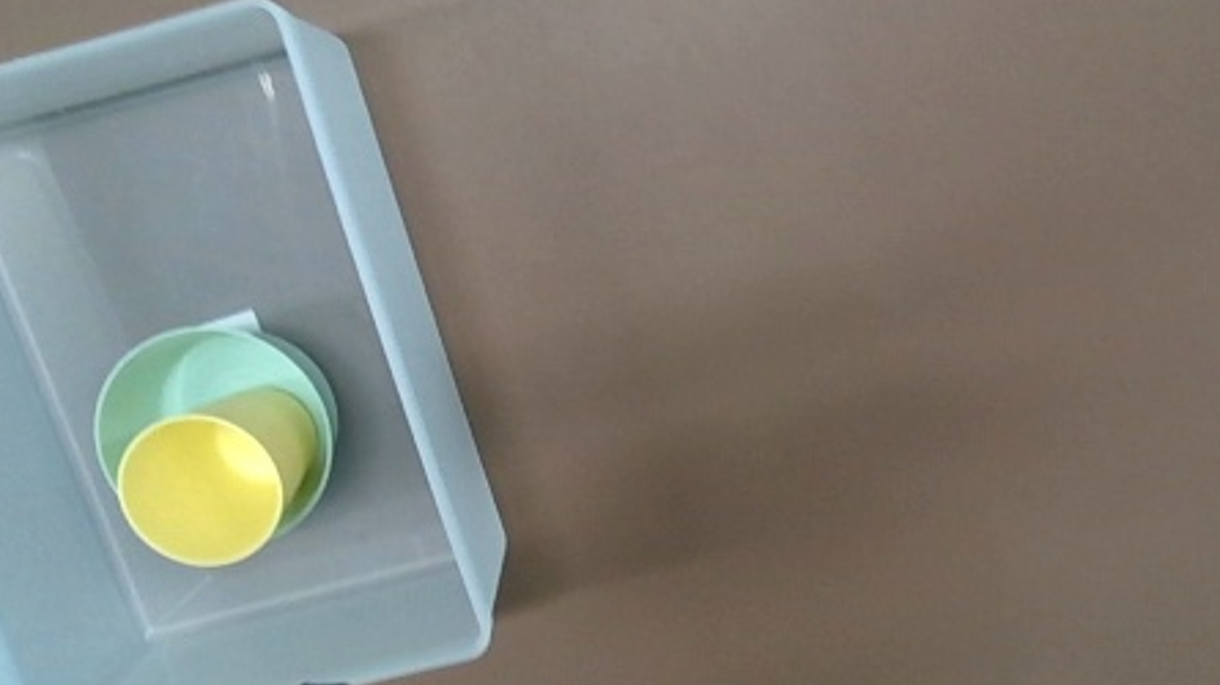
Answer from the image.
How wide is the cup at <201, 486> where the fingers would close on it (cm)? 9cm
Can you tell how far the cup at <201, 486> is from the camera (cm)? Looks like 50cm.
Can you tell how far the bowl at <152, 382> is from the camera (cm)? About 57cm from the camera.
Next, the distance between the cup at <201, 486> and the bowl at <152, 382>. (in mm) About 101mm apart.
